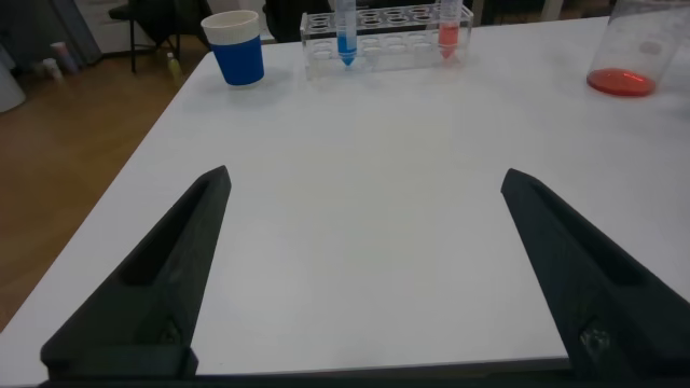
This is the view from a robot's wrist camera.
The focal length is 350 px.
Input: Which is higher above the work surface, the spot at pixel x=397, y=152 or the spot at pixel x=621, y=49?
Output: the spot at pixel x=621, y=49
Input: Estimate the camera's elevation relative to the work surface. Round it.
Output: 23cm
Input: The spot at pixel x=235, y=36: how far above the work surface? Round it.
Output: 8cm
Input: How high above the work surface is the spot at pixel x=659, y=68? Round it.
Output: 4cm
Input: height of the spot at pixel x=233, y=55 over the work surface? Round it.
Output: 5cm
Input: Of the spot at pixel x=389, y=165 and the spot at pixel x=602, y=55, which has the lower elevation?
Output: the spot at pixel x=389, y=165
